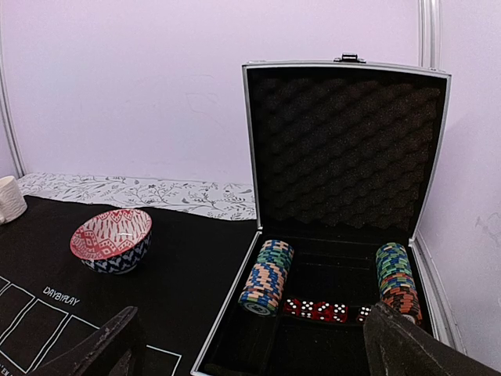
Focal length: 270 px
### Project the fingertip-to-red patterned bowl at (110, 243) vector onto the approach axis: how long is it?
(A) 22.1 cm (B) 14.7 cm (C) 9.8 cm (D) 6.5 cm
(A) 22.1 cm

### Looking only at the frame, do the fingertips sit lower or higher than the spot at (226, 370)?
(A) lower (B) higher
(B) higher

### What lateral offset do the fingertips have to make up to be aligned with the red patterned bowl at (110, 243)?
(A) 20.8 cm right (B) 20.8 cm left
(B) 20.8 cm left

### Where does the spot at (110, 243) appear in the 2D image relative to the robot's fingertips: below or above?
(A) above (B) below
(A) above

